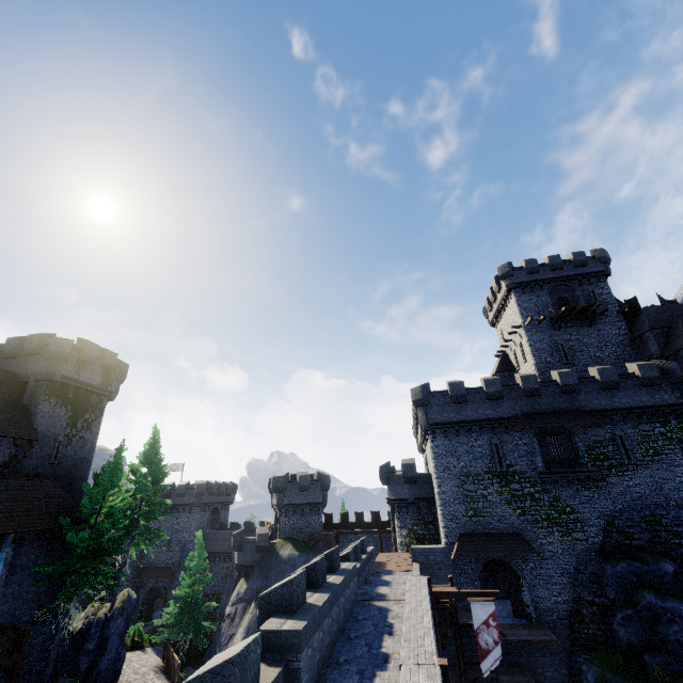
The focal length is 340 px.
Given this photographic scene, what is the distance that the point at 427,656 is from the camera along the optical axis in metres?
9.05

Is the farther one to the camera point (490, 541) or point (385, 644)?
point (490, 541)

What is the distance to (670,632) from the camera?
758 inches

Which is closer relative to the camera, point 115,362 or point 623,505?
point 623,505

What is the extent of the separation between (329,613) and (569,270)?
41.3m

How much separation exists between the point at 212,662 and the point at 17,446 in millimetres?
27109

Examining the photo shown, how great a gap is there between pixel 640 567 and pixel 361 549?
18045 mm

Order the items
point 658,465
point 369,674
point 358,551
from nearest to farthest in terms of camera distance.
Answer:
point 369,674
point 358,551
point 658,465

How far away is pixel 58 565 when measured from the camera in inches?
861

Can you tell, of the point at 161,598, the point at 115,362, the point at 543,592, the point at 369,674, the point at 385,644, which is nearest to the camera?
the point at 369,674

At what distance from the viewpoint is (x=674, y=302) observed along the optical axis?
3784 centimetres

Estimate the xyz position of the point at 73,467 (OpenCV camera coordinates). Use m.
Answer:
(-22.80, 10.74, 29.02)

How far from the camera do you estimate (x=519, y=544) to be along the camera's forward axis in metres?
25.2

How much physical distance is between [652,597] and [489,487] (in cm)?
1034

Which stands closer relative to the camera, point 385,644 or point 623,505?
point 385,644

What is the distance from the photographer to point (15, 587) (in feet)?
70.1

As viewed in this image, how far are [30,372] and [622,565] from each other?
45.7 metres

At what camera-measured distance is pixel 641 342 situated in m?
33.9

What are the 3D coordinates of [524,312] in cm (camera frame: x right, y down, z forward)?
(2052, -329, 3828)

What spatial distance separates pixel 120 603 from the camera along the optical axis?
25.6 metres

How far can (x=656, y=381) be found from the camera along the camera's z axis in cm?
2738

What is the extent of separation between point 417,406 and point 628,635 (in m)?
18.7

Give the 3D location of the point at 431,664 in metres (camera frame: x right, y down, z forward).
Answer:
(2.28, 8.18, 8.65)
